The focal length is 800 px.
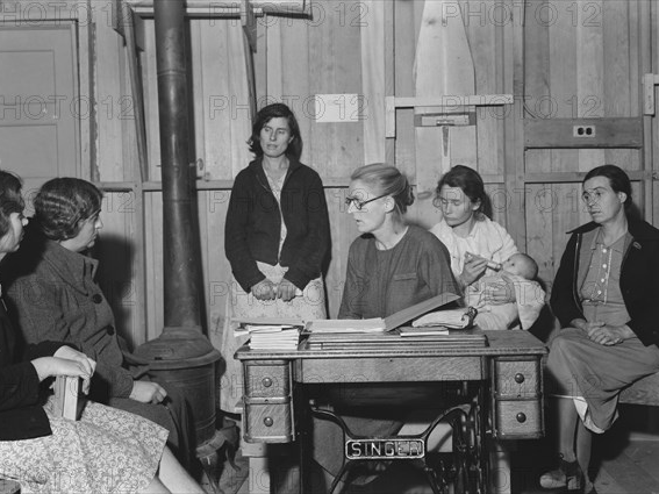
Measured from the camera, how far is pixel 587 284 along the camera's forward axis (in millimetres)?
4860

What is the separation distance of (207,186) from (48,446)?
297cm

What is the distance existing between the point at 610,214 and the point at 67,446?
334cm

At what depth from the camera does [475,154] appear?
18.3 feet

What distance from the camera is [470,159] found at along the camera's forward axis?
5574 millimetres

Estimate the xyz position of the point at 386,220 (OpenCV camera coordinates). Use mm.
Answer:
(287, -135, 4022)

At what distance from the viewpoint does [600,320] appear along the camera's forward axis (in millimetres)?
4775

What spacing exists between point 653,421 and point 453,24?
3.08 meters

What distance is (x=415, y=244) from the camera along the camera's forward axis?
4011 millimetres

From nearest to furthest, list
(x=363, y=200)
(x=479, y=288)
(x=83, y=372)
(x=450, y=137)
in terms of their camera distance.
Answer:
(x=83, y=372), (x=363, y=200), (x=479, y=288), (x=450, y=137)

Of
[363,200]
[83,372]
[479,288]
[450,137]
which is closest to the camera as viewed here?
[83,372]

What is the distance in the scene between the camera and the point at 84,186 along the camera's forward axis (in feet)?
12.3

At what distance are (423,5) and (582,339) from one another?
254 cm

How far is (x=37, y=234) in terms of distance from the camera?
370 cm

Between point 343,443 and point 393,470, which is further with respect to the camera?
point 393,470

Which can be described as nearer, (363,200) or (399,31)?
(363,200)

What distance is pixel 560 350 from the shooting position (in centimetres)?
448

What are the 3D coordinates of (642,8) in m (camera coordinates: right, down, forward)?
(2.16, -1.65, 5.53)

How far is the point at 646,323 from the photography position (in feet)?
14.8

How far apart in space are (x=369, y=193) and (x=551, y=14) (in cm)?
250

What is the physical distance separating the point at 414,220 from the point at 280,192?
103 centimetres

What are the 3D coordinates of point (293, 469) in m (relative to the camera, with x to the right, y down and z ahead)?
(-0.18, 1.12, 4.01)
